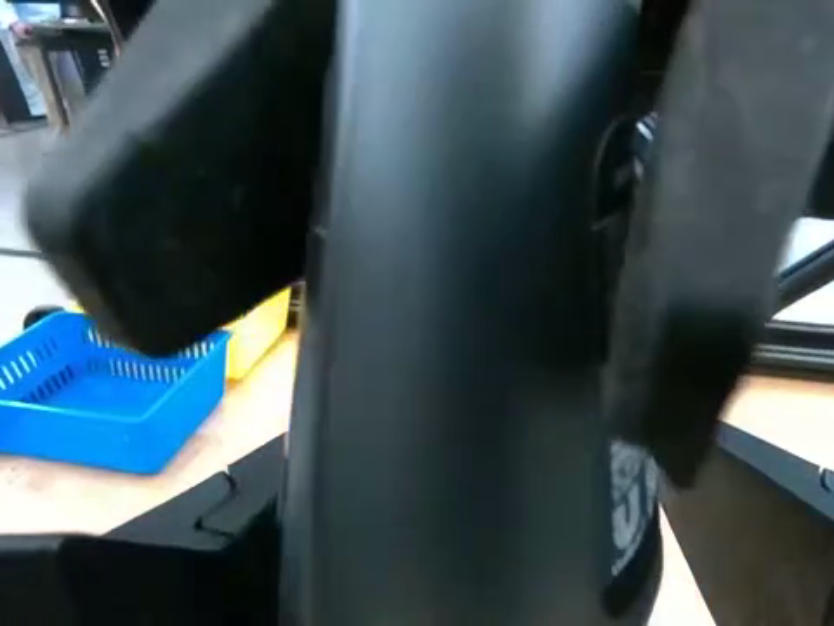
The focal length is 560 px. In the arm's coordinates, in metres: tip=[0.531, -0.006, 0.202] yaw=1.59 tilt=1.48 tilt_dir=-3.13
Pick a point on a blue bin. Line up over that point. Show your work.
Blue bin: at (103, 399)
Going straight down, the gripper lands: below the picture
Gap right in the picture ≈ -0.280 m
Gap up in the picture ≈ 0.279 m
Picture right, in the arm's axes = (cos(yaw), sin(yaw)) = (cos(1.59), sin(1.59)) = (-0.019, 1.000)
Picture up, in the arm's axes = (-sin(yaw), cos(yaw)) = (-1.000, -0.019)
Move = gap right × picture right + gap up × picture up = -0.280 × (-0.019, 1.000) + 0.279 × (-1.000, -0.019) = (-0.274, -0.285) m
New position = tip + move = (0.531, -0.006) + (-0.274, -0.285) = (0.257, -0.291) m
Distance to move = √((-0.274)² + (-0.285)²) = 0.395 m
Lined up before moving (within 0.02 m)? 0.395 ≥ 0.02, so no
